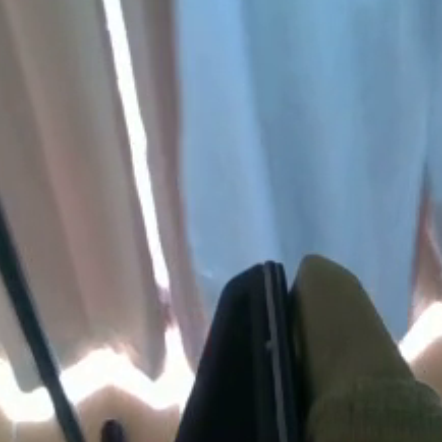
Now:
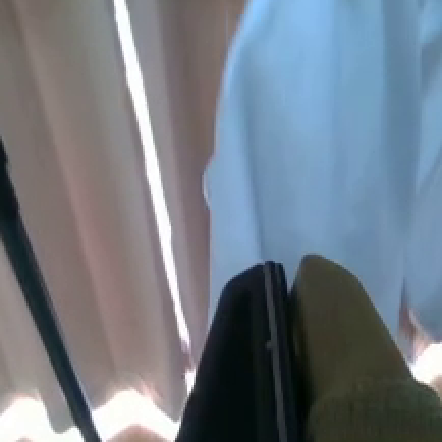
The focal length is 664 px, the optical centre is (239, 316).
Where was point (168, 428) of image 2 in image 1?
[145, 390]
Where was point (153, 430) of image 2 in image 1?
[130, 392]
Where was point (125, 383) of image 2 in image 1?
[99, 340]
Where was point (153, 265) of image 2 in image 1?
[128, 191]
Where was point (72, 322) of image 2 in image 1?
[39, 262]
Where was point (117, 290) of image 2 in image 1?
[88, 224]
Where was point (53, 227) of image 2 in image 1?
[16, 144]
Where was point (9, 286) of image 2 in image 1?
out of view
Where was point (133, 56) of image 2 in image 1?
out of view
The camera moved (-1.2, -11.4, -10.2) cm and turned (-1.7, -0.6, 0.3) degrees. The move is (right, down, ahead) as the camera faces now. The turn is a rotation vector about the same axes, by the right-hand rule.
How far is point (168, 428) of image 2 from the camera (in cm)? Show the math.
Match in image 1: (145, 390)
Lens distortion: small
Without the rotation = (145, 390) rotated by (1.7, 0.6, -0.3) degrees = (153, 370)
Shift in y = 370 − 428 = -58 px
Pixels from centre = 370 − 316 = 54 px
Depth = (focal length × move down − pixels from centre × move ahead) / shift = (664 × (-11.4) − 54 × (-10.2)) / (-58) = (-7569.6 − (-550.8)) / (-58) = -7018.8 / (-58) = 121.0 cm
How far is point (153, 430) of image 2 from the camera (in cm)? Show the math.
Match in image 1: (130, 392)
Lens distortion: small
Without the rotation = (130, 392) rotated by (1.7, 0.6, -0.3) degrees = (138, 373)
Shift in y = 373 − 430 = -57 px
Pixels from centre = 373 − 316 = 57 px
Depth = (focal length × move down − pixels from centre × move ahead) / shift = (664 × (-11.4) − 57 × (-10.2)) / (-57) = (-7569.6 − (-581.4)) / (-57) = -6988.2 / (-57) = 122.6 cm
